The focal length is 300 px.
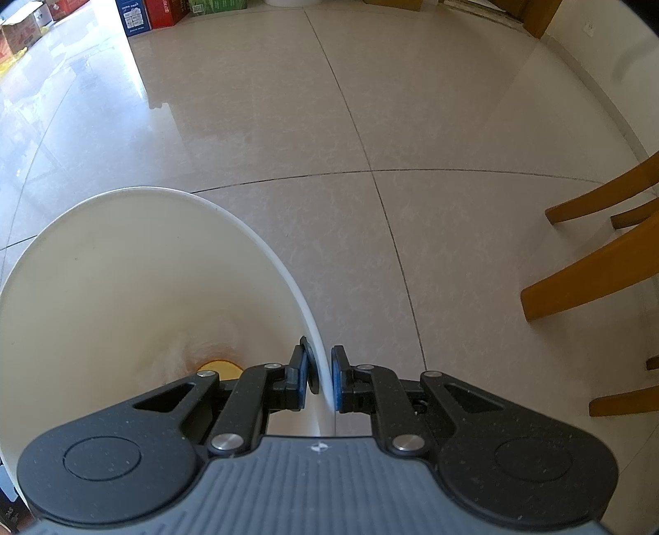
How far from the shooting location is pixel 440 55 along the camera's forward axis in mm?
655

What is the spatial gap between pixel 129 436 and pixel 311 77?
0.70 metres

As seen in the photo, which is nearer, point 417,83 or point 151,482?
point 151,482

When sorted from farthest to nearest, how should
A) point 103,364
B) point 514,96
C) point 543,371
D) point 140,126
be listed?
point 514,96, point 140,126, point 543,371, point 103,364

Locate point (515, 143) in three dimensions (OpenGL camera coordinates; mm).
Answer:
(478, 349, -574)

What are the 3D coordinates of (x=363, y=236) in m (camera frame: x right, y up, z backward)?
(0.066, 0.075, -0.453)

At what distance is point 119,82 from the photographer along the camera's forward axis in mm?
535

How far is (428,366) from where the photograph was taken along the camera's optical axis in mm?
409

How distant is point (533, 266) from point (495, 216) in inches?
4.76

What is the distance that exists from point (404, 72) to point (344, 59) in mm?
149

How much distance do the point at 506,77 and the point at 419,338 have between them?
0.93 m

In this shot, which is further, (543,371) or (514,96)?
(514,96)

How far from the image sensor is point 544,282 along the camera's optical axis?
401 millimetres

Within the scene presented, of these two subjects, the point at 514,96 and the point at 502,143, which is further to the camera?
the point at 514,96

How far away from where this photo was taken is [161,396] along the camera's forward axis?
72 millimetres

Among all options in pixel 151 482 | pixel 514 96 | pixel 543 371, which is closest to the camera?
pixel 151 482

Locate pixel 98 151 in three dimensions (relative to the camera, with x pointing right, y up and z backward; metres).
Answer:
(-0.447, 0.275, -0.460)

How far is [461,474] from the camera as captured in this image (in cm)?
4.6

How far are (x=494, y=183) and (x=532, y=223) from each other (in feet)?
0.37

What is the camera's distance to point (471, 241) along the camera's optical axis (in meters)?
0.47

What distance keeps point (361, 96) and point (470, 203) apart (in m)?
0.31

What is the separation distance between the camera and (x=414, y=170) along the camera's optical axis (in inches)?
19.74

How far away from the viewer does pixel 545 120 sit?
64.2cm
